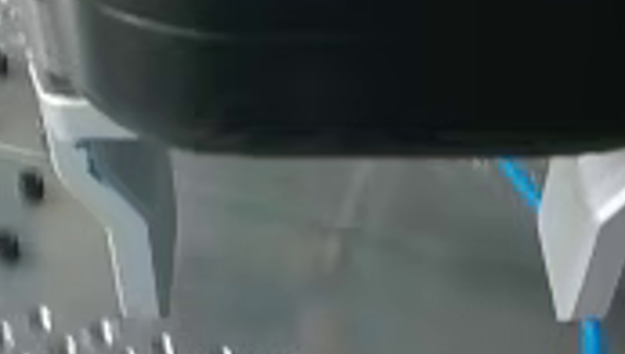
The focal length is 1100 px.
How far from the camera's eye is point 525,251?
16.73 inches

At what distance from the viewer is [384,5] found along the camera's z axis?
0.281 feet

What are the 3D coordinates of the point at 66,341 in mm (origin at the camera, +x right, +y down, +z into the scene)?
(-78, 52, 343)

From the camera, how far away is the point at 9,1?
45.8cm

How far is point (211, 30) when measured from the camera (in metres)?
0.09

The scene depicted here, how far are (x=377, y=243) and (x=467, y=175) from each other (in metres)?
0.06

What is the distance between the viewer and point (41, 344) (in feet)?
1.11

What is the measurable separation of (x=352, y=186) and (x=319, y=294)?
5.9 cm

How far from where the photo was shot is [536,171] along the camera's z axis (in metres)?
0.45

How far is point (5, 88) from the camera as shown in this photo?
1.376ft

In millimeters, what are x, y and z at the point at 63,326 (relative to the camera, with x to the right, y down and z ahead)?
(-80, 48, 347)

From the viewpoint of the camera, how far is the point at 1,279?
35.4 cm

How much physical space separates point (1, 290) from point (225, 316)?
0.07 m

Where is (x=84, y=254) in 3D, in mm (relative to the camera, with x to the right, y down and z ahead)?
(-77, 26, 370)

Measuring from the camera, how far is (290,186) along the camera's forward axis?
1.377 ft

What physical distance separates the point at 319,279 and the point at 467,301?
5.5cm
